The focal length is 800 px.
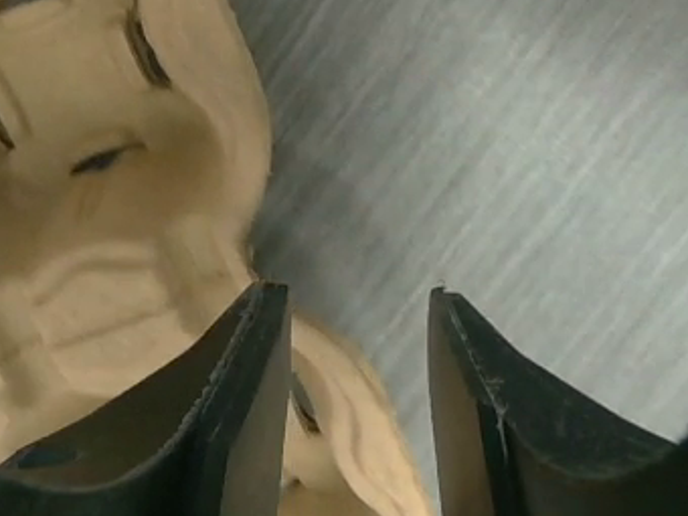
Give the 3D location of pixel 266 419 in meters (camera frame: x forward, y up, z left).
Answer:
(0.117, -0.023, 0.011)

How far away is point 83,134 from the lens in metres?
0.213

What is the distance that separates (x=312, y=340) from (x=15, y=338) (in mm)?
72

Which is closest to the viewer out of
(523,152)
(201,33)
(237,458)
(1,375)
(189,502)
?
(189,502)

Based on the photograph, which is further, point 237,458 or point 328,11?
point 328,11

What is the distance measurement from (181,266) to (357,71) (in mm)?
71

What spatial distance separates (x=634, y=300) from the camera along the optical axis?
0.227m

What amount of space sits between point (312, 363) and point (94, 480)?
0.401ft

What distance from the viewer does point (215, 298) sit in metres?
0.185

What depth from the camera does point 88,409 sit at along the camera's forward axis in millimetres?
199

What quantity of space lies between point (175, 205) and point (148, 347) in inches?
1.30

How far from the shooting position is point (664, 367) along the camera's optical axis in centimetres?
23.3

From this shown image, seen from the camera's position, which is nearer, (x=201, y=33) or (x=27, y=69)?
(x=201, y=33)

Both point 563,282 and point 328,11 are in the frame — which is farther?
point 563,282

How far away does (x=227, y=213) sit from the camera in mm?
179

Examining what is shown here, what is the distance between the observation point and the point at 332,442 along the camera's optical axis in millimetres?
194

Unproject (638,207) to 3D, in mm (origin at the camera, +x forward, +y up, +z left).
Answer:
(218, 14, -82)

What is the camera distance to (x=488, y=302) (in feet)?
0.752

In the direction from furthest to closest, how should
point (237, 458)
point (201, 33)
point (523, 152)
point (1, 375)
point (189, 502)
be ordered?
point (523, 152) → point (1, 375) → point (201, 33) → point (237, 458) → point (189, 502)

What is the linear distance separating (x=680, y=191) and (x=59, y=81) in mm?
171

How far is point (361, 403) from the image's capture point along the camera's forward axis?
186mm

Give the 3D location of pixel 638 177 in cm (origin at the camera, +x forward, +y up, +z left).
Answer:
(21.5, 2.2, -8.1)

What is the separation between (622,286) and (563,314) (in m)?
0.019
